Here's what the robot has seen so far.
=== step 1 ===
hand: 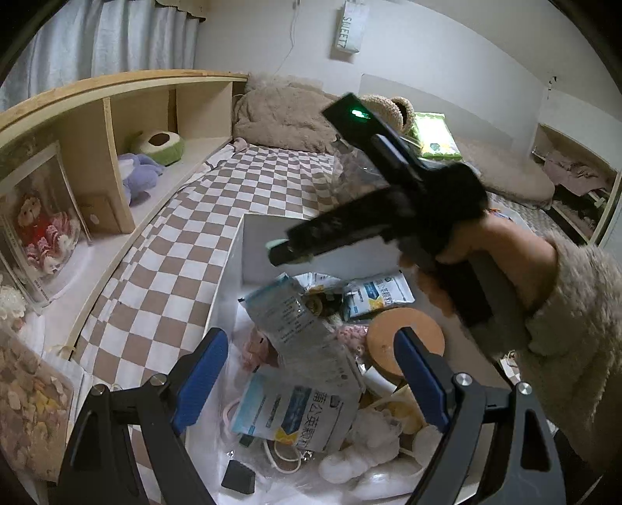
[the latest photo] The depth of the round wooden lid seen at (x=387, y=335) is 248mm.
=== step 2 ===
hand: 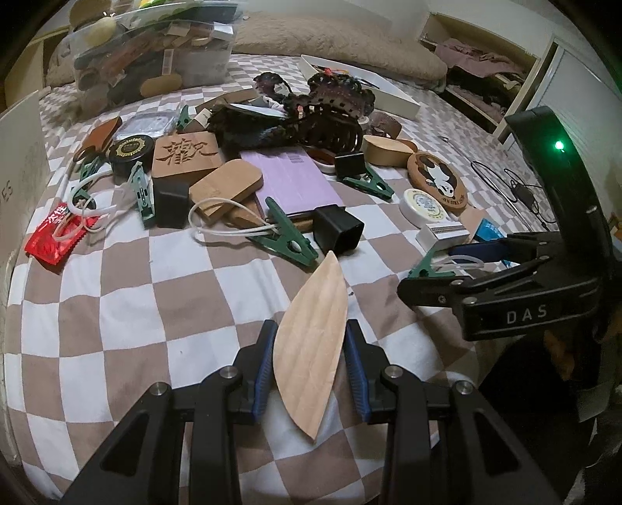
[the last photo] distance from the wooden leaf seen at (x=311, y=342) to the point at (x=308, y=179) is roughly 128mm
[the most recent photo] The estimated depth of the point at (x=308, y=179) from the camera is 181mm.
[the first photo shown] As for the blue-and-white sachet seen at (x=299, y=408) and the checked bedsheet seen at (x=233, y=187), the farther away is the checked bedsheet.
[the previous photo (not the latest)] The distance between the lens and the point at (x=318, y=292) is 281mm.
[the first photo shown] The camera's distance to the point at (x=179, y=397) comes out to 61mm.
